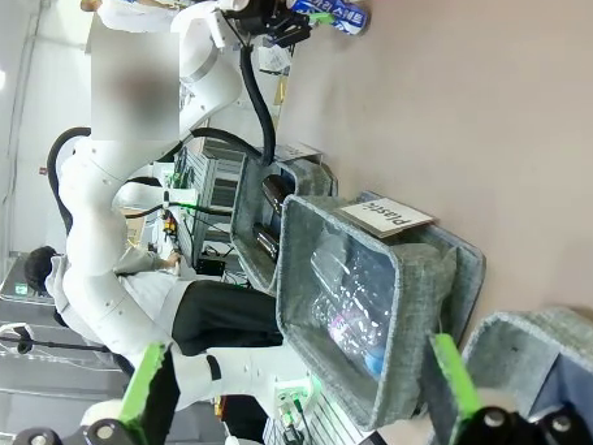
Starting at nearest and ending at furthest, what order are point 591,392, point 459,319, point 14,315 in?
point 591,392, point 459,319, point 14,315

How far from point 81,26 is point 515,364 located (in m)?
5.790

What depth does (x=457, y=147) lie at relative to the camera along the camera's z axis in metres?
0.521

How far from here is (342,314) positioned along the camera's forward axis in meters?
0.693

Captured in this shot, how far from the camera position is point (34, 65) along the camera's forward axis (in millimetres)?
4749

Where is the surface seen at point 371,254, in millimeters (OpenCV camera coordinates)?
(104, 44, 646)

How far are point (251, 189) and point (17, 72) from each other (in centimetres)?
486.5

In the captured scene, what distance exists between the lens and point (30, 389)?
143.60 inches

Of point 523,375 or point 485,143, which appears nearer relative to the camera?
point 523,375

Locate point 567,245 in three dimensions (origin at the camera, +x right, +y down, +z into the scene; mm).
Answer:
(242, 21, 370)

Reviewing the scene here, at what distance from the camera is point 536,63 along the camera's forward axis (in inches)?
16.23

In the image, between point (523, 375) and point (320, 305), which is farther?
point (320, 305)

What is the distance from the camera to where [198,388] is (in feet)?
3.203

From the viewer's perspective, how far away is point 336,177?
0.791m

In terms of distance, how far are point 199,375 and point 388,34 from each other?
783mm

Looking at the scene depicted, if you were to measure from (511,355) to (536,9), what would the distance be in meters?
0.349

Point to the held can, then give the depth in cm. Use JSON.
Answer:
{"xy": [329, 7], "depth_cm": 69.6}

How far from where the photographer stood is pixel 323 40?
2.895 ft
